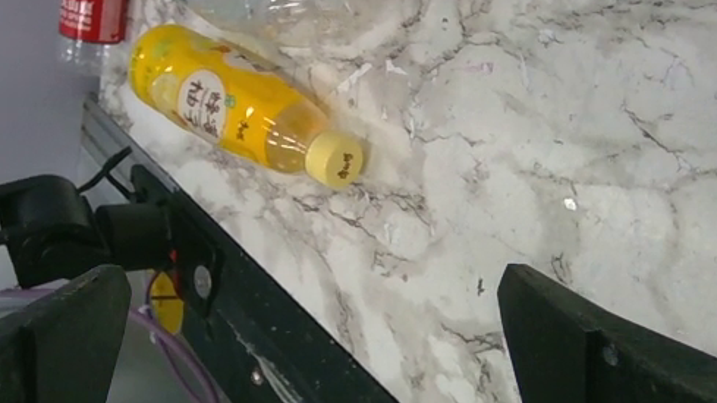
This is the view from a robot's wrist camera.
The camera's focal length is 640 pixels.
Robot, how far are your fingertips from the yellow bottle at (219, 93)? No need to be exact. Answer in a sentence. The separation between the fingertips and the yellow bottle at (219, 93) measures 27 cm.
